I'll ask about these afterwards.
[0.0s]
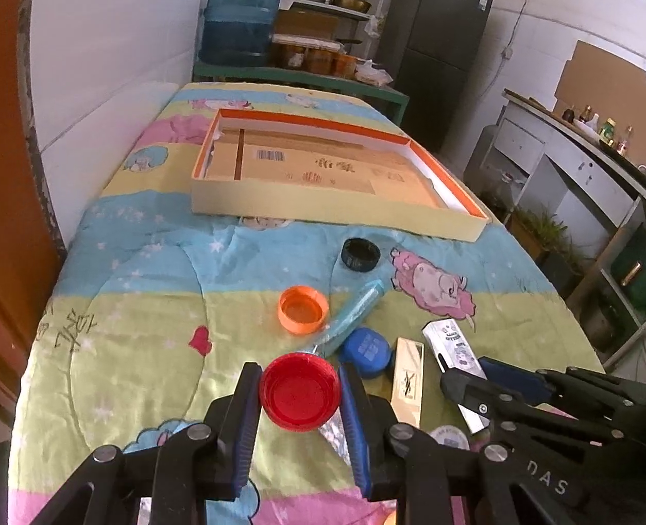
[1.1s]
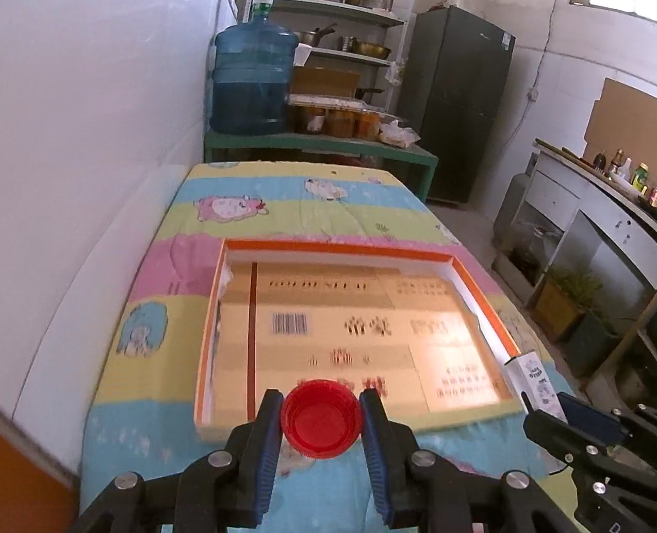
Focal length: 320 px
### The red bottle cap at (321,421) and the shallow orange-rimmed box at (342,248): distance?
~29.2 cm

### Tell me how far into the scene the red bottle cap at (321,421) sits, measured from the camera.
~10.2 cm

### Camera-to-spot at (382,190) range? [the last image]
~67.8 cm

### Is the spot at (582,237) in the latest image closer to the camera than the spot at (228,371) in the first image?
no

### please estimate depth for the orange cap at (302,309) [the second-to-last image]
~19.6 cm

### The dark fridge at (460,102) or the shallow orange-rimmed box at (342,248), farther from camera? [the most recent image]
the dark fridge

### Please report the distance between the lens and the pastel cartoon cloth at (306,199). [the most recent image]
~55.9 cm

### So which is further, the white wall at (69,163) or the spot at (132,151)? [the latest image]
the spot at (132,151)

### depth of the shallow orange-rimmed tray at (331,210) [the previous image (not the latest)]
~27.3 cm

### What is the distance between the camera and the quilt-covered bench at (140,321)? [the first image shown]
~16.1 cm

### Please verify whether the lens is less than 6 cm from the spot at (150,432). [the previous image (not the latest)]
no

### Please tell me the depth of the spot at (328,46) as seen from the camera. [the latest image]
~179.7 cm

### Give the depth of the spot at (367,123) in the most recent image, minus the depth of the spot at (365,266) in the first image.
82.0 cm

